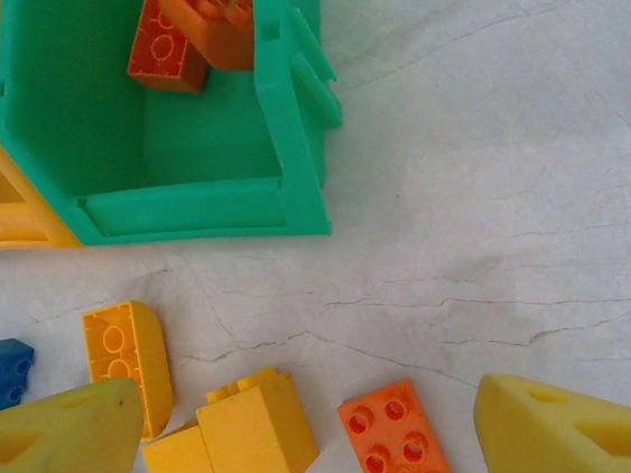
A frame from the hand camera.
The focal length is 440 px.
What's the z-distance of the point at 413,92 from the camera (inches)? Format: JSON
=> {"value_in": 7.6}
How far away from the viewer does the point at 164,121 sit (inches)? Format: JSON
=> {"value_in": 9.0}
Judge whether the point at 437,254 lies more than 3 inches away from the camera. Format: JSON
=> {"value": true}
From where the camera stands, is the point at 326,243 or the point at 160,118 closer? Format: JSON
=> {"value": "point at 326,243"}
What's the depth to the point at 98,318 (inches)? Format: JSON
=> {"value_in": 8.4}
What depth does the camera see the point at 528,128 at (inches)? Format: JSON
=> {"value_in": 7.0}
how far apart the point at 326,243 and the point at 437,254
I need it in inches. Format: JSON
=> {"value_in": 1.9}
